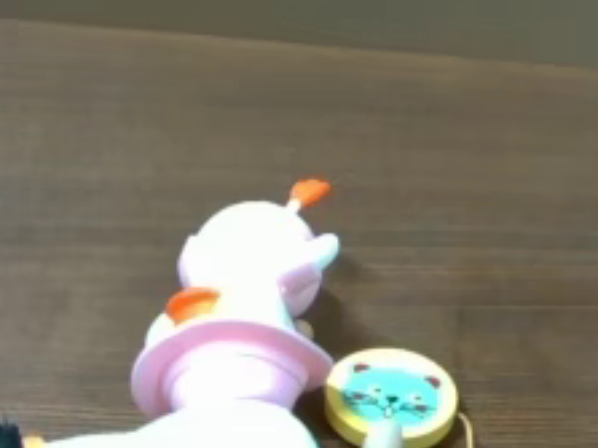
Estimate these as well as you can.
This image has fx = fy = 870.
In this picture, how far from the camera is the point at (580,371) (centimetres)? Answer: 35.6
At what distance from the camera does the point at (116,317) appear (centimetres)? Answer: 37.7
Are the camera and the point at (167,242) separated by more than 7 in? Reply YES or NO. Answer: YES.
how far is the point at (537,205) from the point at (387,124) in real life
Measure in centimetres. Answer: 11.3
